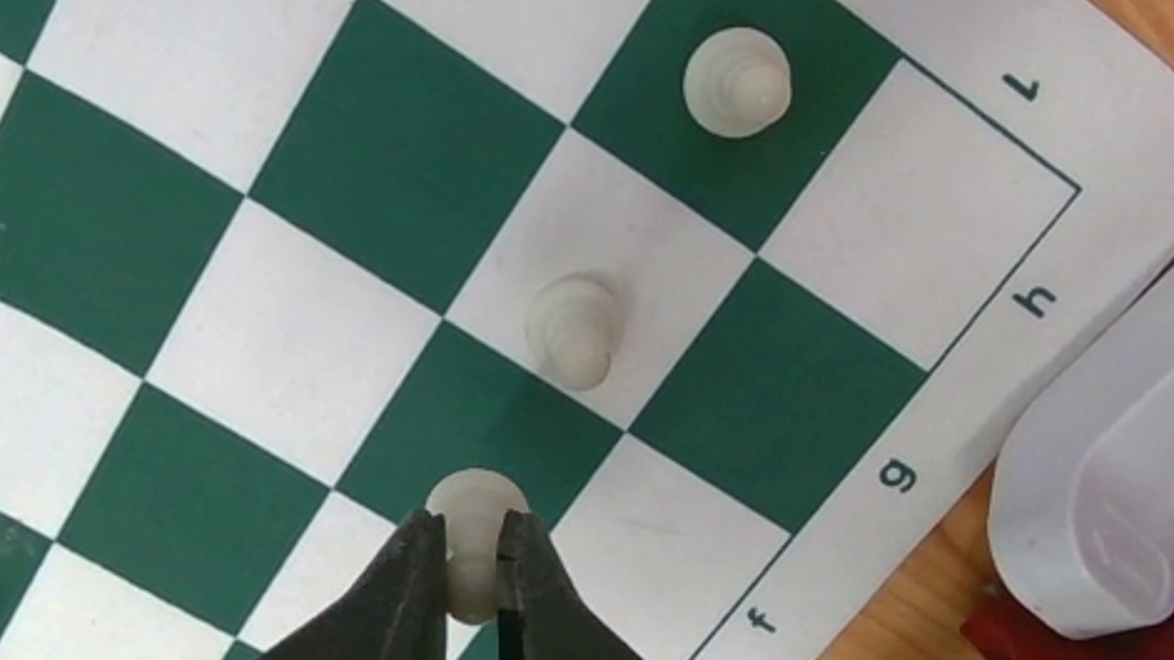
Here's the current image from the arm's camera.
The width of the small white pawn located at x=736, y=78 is 1.6cm.
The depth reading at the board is 16.6cm.
